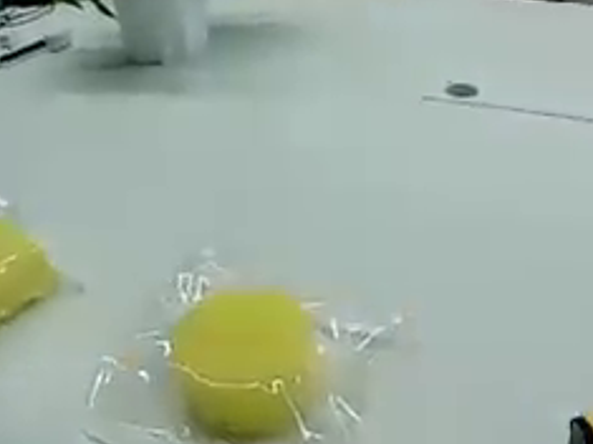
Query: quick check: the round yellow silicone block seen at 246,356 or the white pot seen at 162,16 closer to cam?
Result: the round yellow silicone block
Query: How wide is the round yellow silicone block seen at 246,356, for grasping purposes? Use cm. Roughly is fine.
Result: approx. 7 cm
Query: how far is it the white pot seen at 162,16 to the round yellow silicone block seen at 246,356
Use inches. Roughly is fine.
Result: approx. 24 in
